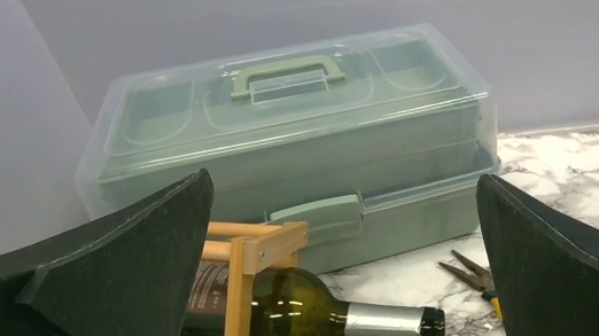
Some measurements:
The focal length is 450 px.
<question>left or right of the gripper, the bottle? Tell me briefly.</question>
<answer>Looks like left.</answer>
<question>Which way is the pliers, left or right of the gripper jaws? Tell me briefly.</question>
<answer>Right, as far as I can tell.</answer>
